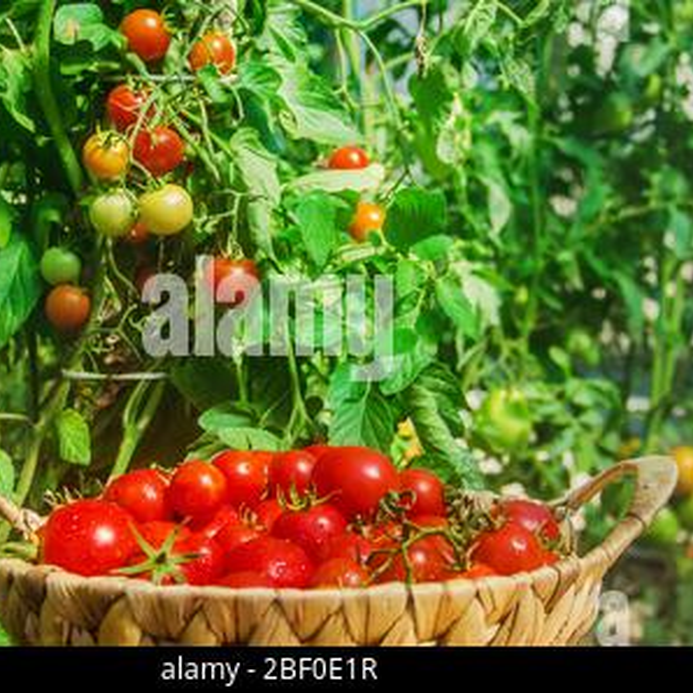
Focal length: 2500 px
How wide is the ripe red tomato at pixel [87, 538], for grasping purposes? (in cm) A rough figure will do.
5
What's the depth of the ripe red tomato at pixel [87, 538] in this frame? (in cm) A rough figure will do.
142
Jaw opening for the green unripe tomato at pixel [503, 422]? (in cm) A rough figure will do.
6
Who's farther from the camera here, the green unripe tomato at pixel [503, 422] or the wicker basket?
green unripe tomato
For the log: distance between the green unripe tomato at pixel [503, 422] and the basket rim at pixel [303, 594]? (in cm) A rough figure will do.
90
